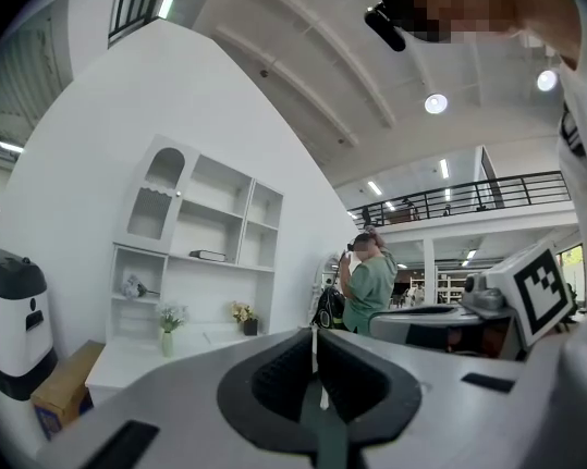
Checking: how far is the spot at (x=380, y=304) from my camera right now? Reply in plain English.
In camera coordinates, the spot at (x=380, y=304) has a depth of 109.0 centimeters.

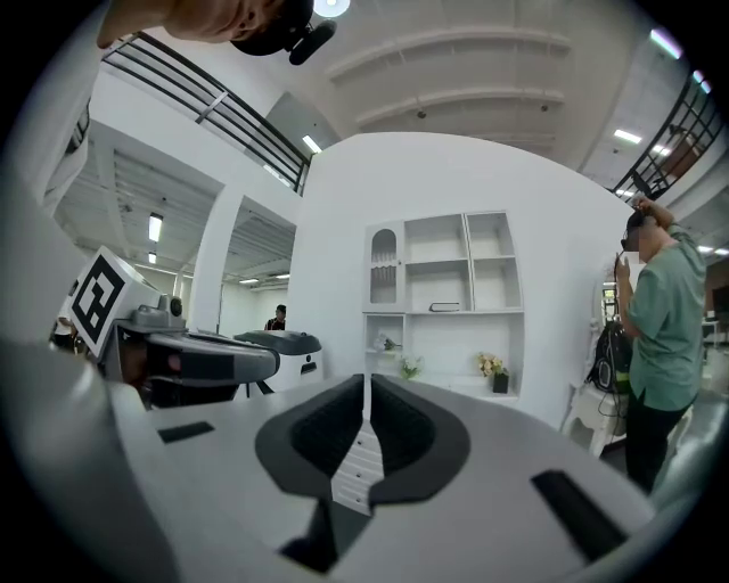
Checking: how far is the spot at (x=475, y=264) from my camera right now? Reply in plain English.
In camera coordinates, the spot at (x=475, y=264) has a depth of 100.8 centimeters.

